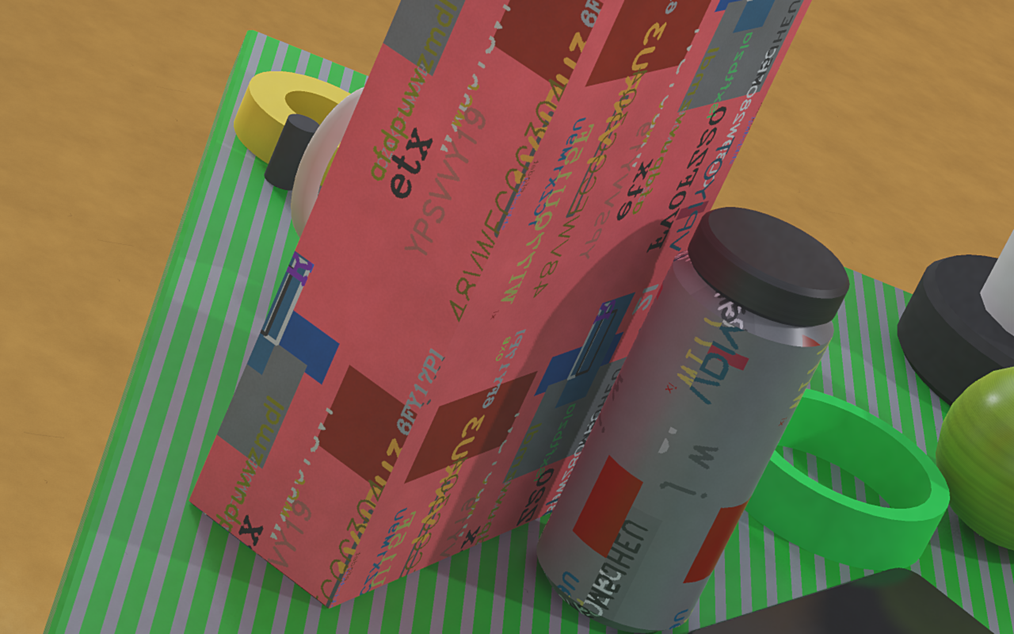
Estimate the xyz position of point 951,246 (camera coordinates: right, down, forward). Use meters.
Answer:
(0.464, -0.074, 3.471)

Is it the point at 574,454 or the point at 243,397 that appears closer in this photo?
the point at 243,397

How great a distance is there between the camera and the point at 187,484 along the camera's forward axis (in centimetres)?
113.6

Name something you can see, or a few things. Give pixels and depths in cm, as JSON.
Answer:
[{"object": "jar", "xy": [692, 420], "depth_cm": 112.4}]

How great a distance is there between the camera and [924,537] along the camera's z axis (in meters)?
1.294

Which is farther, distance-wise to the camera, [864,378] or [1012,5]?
[1012,5]

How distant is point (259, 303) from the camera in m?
1.274

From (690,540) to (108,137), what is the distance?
180.5 centimetres

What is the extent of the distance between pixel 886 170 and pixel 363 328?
2.562 meters

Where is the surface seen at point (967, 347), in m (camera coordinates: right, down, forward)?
(0.200, 0.013, 1.439)

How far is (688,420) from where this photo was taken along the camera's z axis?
1124 millimetres

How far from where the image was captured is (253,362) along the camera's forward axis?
1.100 m

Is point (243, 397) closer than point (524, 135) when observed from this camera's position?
No

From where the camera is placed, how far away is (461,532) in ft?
3.802

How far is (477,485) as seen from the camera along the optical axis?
3.759 feet

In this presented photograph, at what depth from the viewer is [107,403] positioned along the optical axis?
8.169ft

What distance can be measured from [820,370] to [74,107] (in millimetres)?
1585

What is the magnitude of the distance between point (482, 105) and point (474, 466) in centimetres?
15.3
